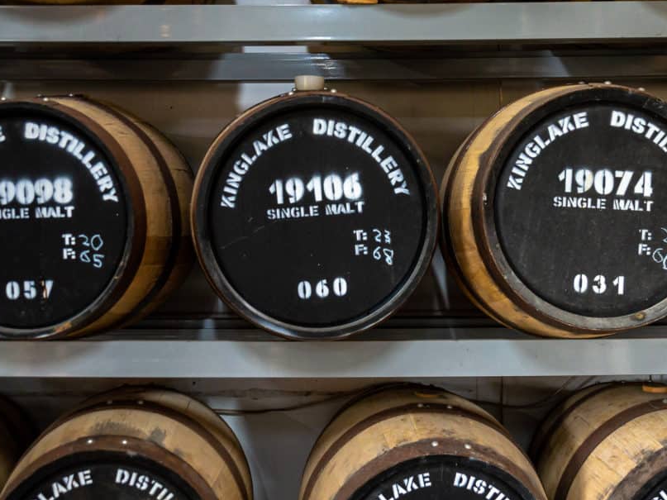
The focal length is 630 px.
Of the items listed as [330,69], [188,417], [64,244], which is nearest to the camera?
[64,244]

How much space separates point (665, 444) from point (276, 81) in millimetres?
1327

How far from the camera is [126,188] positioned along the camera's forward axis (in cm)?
126

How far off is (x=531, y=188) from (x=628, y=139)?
213 mm

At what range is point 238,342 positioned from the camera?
1.39 meters

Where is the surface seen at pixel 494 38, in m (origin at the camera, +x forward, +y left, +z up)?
(1.42, -0.36, 0.47)

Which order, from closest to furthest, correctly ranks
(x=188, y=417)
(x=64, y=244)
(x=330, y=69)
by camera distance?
(x=64, y=244) < (x=188, y=417) < (x=330, y=69)

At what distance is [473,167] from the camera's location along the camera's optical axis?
4.39 feet

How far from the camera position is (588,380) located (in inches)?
79.0

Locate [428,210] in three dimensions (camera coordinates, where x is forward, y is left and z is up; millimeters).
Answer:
(1269, -189, 80)

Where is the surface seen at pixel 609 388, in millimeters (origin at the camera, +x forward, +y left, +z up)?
(1699, -724, -364)

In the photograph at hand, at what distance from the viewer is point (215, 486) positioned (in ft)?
4.54

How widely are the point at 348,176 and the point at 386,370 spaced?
1.45ft

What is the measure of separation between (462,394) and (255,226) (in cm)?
103

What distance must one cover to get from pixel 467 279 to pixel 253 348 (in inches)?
19.6

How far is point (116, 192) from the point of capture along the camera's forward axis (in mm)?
1275

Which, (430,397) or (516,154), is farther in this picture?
(430,397)

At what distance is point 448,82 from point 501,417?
105 centimetres

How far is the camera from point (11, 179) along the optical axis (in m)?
1.27

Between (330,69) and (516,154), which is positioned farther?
(330,69)

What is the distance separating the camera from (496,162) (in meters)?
1.26

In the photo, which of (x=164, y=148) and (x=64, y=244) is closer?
(x=64, y=244)

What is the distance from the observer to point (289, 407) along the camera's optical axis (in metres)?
2.00
